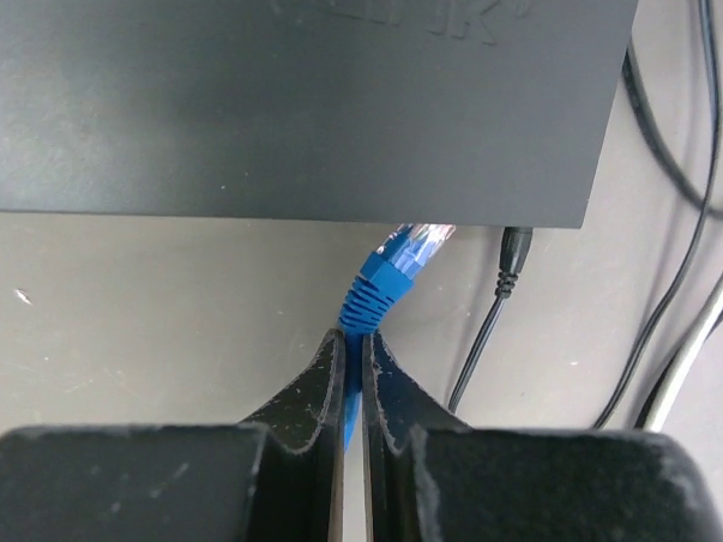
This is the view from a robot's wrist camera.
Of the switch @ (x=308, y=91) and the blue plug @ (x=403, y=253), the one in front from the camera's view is the switch.
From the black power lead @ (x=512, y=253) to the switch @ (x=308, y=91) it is 8.0 cm.
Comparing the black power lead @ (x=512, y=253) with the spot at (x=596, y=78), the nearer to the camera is the spot at (x=596, y=78).
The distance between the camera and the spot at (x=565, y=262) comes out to 17.3 cm.
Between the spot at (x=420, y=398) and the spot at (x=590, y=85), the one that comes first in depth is the spot at (x=420, y=398).
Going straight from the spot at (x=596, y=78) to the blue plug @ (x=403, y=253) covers 6.9 cm.
